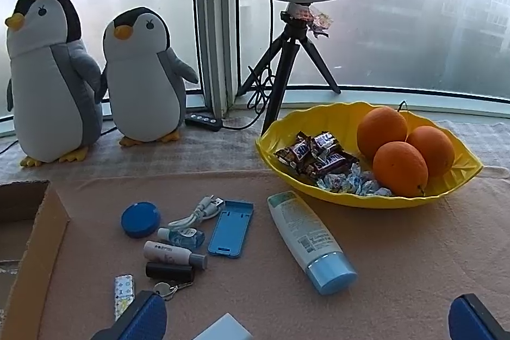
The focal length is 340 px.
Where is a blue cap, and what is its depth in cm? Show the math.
Location: (331, 273)
Edge pixels: (312, 284), (348, 263)
Size in the image = √((348 - 312)² + (284 - 263)²) = 42 px
Physical size ≈ 4.0 cm
Depth = focal length · physical size / size in the image = 340 · 4.0 / 42 = 32.4 cm
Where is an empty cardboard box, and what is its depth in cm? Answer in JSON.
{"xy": [49, 255], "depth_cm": 30.3}
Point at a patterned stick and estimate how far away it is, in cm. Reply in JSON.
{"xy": [122, 294], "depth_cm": 29.3}
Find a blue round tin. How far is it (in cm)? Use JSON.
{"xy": [140, 219], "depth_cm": 36.5}
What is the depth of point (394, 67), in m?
0.60
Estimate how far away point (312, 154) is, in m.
0.43
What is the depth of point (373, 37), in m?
0.55
